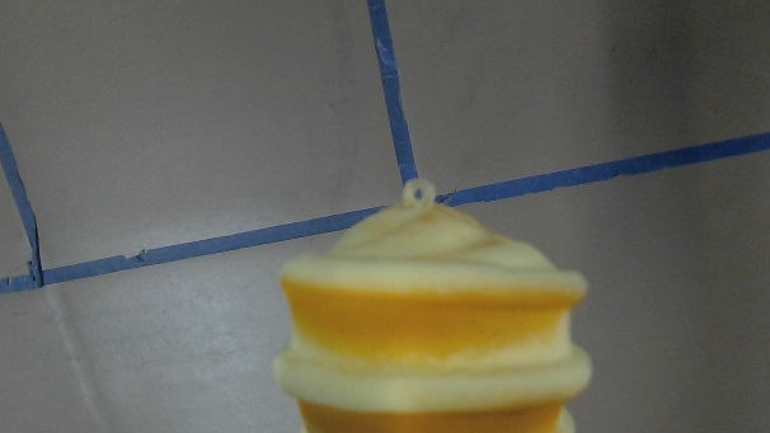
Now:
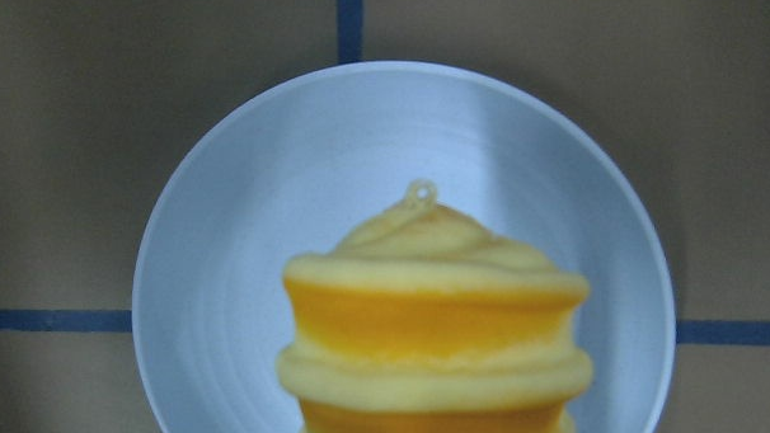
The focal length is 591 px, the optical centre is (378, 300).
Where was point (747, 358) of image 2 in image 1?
[280, 250]
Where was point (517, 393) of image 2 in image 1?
moved
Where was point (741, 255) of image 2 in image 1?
[251, 189]
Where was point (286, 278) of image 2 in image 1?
moved
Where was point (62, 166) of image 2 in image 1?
out of view
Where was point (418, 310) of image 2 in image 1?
moved
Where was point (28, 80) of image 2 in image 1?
out of view
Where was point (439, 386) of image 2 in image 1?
moved
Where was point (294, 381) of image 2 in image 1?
moved
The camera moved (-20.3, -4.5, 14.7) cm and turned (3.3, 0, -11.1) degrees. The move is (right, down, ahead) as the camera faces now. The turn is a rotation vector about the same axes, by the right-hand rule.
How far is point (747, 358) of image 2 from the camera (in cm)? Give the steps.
Same point in image 1: (280, 250)
Lens distortion: small
With the camera's turn undone = (280, 250) rotated by (-3.3, 0, 11.1) degrees = (289, 266)
Parallax in x = 289 - 747 = -458 px
Pixels from centre = 289 - 378 = -89 px
Depth = (focal length * move right - pixels from centre * move ahead) / parallax = (591 * (-20.3) - (-89) * 14.7) / (-458) = (-11997.3 - (-1308.3)) / (-458) = -10689 / (-458) = 23.3 cm
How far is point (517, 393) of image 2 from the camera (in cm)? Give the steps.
Same point in image 1: it moved, so can't triangulate
Depth ~ 10.2 cm
